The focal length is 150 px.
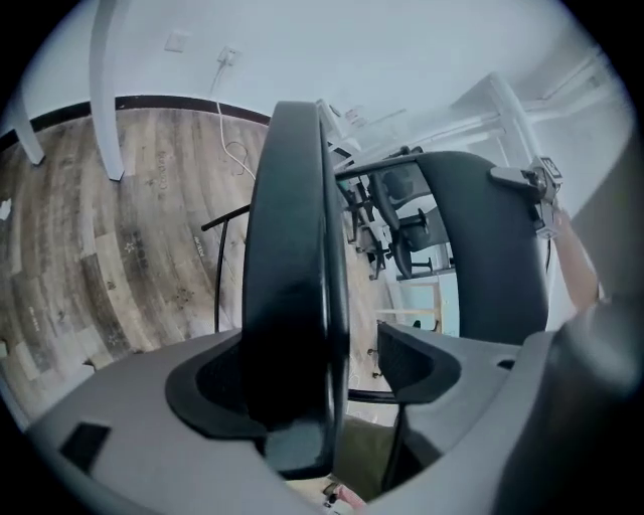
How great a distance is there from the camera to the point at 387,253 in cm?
176.1

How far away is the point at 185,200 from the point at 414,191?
185.4cm

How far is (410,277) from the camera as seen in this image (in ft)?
5.022

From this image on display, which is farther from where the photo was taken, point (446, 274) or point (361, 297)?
point (446, 274)

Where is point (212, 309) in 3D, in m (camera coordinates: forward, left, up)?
(0.538, 0.456, -0.231)

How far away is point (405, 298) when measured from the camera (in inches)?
97.91

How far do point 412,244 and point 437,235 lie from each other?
1.066ft

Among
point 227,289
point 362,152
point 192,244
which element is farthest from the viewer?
point 362,152

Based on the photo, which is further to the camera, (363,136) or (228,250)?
(363,136)

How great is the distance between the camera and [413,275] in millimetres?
2183

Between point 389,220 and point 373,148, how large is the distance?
63.1 cm

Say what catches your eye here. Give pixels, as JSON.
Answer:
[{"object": "seat", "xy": [293, 252]}]

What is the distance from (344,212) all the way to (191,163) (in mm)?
1383

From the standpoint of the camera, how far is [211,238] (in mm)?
590

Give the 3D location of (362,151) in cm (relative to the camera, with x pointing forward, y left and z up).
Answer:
(113.9, -35.9, 89.6)

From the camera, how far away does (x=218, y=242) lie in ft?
2.012

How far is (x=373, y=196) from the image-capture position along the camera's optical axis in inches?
42.80

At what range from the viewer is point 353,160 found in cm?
187.1
